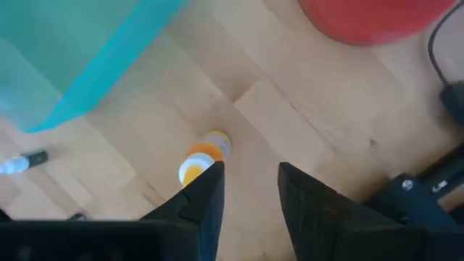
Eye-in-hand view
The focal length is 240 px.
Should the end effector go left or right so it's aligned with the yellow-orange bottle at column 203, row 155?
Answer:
left
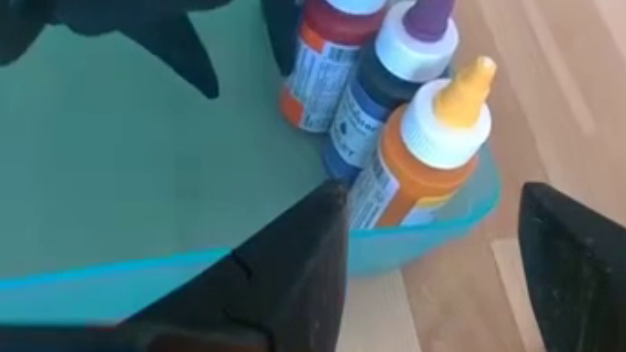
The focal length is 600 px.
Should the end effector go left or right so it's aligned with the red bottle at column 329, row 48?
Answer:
left
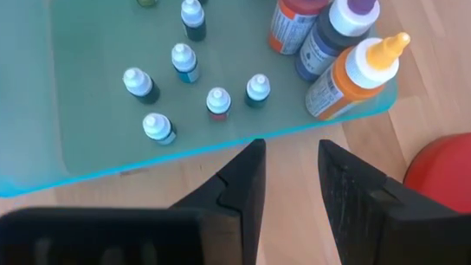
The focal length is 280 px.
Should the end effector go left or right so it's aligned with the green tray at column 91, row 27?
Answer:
left
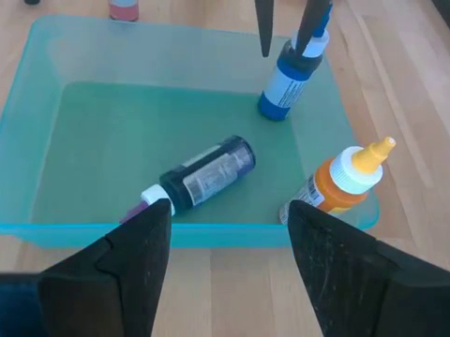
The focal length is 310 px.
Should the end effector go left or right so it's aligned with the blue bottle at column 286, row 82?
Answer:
right
